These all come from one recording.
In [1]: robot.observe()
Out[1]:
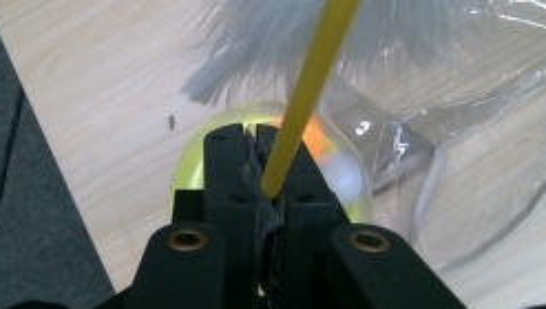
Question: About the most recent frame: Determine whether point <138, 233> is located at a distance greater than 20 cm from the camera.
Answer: yes

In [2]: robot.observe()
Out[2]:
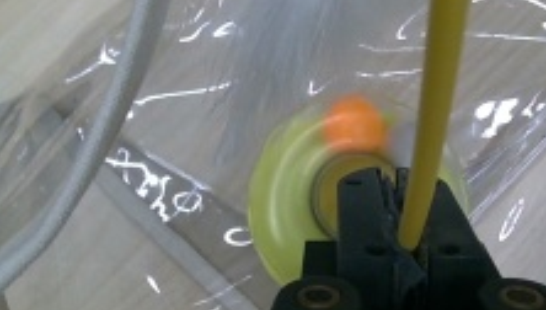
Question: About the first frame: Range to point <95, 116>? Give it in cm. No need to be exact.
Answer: 43 cm

